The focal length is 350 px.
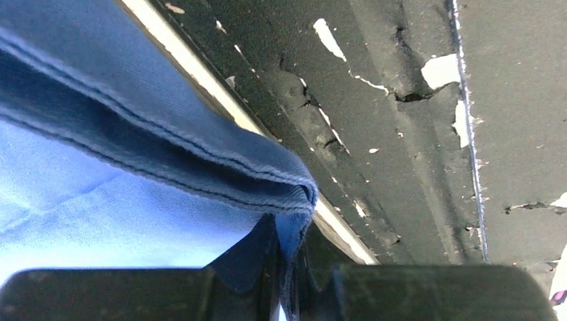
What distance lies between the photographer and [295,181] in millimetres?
107

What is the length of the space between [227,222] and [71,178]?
5.6 cm

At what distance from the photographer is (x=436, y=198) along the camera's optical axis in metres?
0.149

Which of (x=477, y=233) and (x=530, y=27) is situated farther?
(x=477, y=233)

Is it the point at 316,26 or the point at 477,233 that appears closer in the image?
the point at 316,26

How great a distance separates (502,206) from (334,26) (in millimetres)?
123

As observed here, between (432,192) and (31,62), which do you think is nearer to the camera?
(31,62)

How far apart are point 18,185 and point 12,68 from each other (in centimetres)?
6.0

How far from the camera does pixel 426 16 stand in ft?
0.268

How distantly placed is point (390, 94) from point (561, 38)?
43 mm

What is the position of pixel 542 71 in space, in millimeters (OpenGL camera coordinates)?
(72, 25, -94)

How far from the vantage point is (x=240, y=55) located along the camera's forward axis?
0.091 metres

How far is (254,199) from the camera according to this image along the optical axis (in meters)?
0.112

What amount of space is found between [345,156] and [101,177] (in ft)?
0.283

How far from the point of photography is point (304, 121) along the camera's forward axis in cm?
11.1

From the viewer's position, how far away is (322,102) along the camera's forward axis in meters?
0.105

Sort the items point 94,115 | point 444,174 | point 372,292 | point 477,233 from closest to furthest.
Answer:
point 372,292 < point 94,115 < point 444,174 < point 477,233

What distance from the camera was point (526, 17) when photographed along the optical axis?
0.081 metres

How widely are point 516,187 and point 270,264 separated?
0.377 feet

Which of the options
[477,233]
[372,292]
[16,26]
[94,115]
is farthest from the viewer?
[477,233]

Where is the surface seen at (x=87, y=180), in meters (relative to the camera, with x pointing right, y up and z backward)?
(-0.069, -0.007, -0.122)

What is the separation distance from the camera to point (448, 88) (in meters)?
0.100

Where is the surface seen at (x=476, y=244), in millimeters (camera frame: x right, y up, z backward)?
(107, -47, -186)
